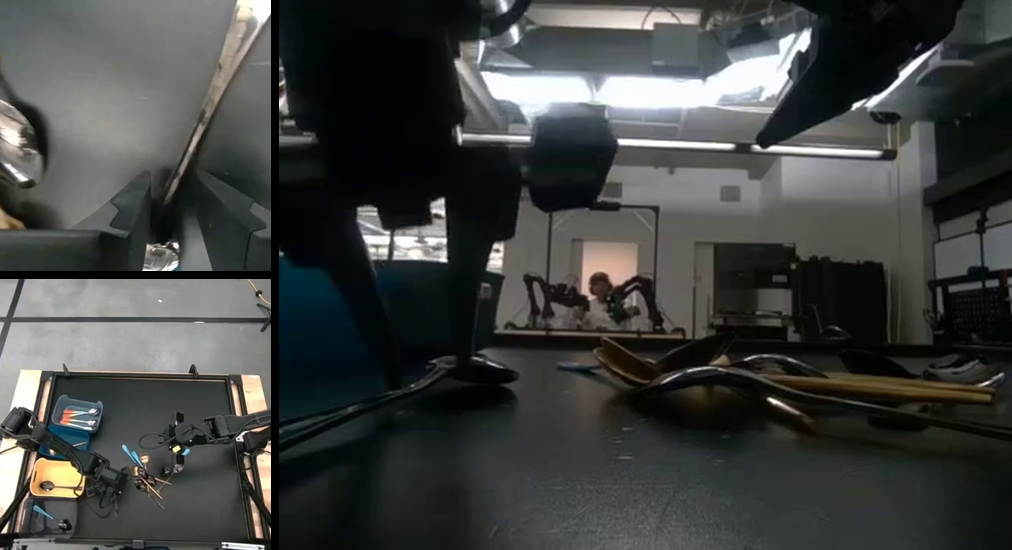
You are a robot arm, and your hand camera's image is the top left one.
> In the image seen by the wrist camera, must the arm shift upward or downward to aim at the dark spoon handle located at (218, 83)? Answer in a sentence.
From the wrist cam's viewpoint, getting the tool on the dark spoon handle located at (218, 83) means going up.
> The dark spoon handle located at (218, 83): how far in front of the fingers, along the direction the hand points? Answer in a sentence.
The forward distance from the fingertips along the approach axis to the dark spoon handle located at (218, 83) is 1.9 centimeters.
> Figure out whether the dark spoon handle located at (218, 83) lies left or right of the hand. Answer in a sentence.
With respect to the fingers, the dark spoon handle located at (218, 83) is located on the right.
